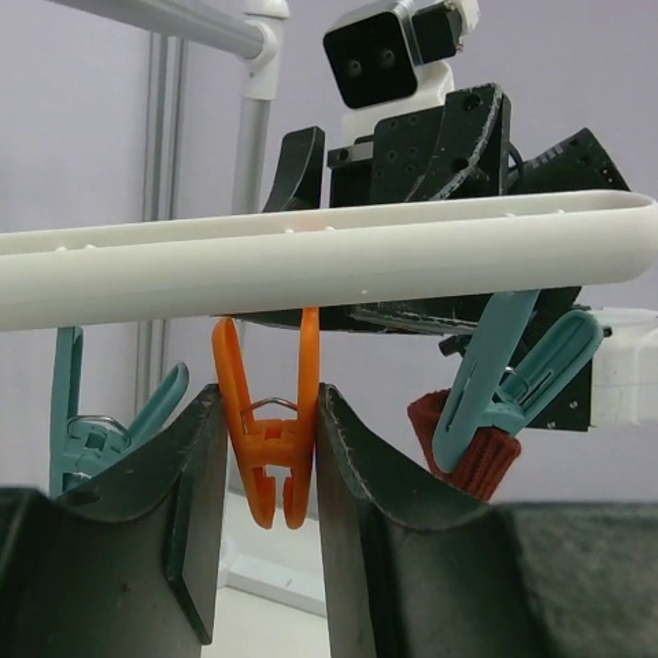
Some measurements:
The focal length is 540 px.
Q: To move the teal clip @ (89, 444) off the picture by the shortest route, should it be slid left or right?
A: Left
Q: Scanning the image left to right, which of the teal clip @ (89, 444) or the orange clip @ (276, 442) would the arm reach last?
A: The orange clip
